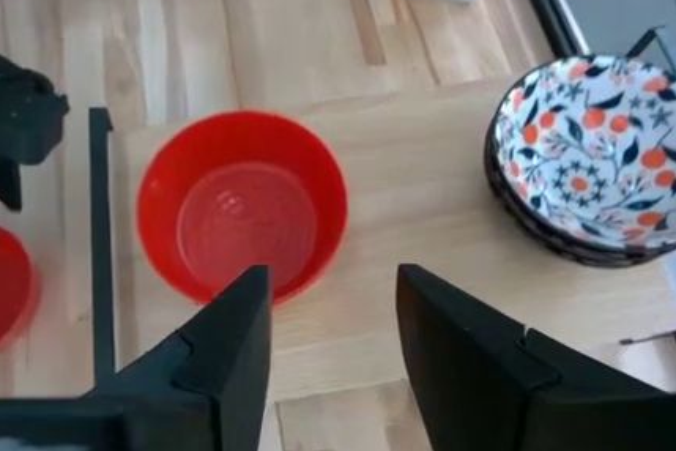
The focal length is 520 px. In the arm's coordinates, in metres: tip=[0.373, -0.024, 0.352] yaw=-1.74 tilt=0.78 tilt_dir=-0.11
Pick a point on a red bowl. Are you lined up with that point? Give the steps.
Red bowl: at (241, 193)
Going straight down, the gripper lands at: (335, 384)
Offset right in the picture ≈ -0.057 m
Offset up in the picture ≈ 0.112 m
Picture right, in the arm's axes = (cos(yaw), sin(yaw)) = (cos(-1.74), sin(-1.74)) = (-0.168, -0.986)
Picture up, in the arm's axes = (-sin(yaw), cos(yaw)) = (0.986, -0.168)
Move = offset right × picture right + offset up × picture up = -0.057 × (-0.168, -0.986) + 0.112 × (0.986, -0.168) = (0.120, 0.037) m
Goal = tip + move = (0.373, -0.024) + (0.120, 0.037) = (0.493, 0.013) m
Length of the move = √(0.120² + 0.037²) = 0.126 m
Lined up (within 0.02 m)? 0.126 ≥ 0.02, so no
